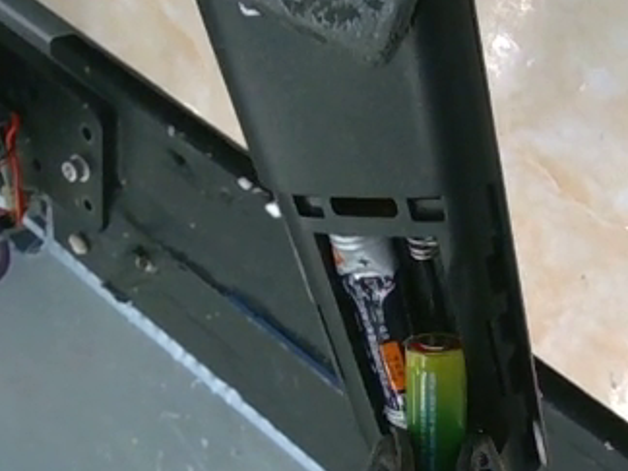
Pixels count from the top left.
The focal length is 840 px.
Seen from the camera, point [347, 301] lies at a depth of 141 mm.
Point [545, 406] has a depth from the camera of 287 mm.
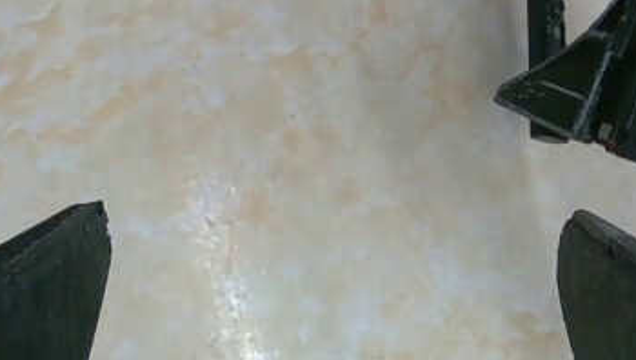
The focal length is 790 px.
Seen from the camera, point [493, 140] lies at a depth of 555 mm.
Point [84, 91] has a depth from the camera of 421 mm.
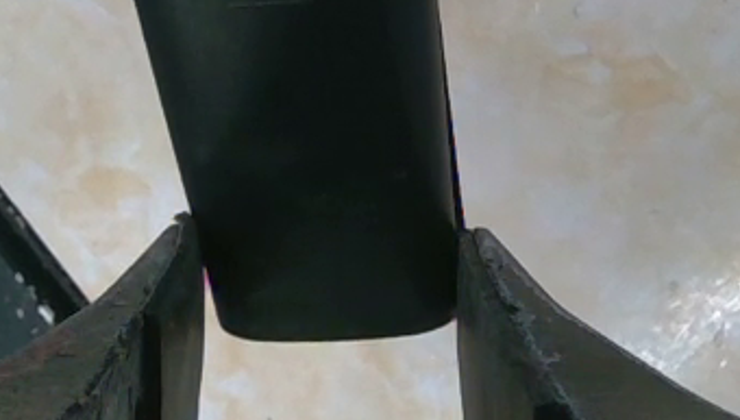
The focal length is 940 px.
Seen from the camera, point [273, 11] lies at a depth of 115 mm.
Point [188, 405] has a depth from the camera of 105 mm.
